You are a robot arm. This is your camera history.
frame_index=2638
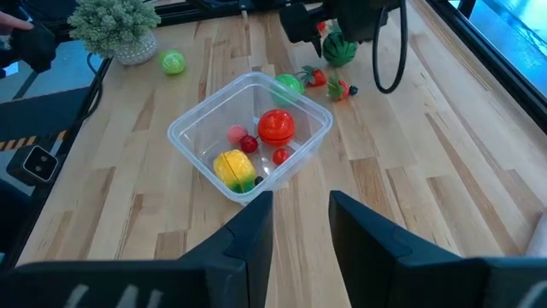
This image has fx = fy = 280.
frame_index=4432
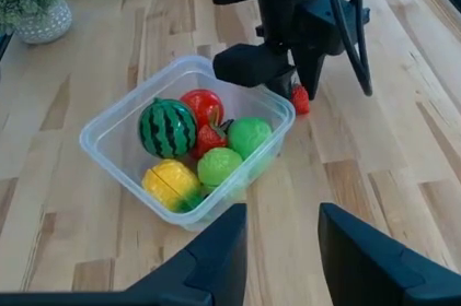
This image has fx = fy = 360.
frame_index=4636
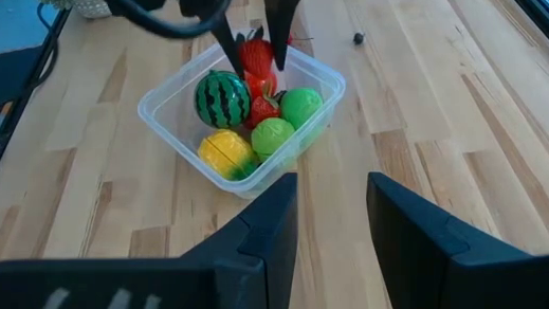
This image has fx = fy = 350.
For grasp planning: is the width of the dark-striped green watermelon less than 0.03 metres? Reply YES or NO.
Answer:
NO
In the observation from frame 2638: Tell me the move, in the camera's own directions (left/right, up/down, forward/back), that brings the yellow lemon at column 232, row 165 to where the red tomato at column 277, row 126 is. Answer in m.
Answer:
right 0.057, up 0.054, forward 0.033
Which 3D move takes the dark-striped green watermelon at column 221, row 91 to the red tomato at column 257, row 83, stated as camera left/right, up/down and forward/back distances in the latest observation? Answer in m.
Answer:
right 0.037, up 0.008, forward 0.005
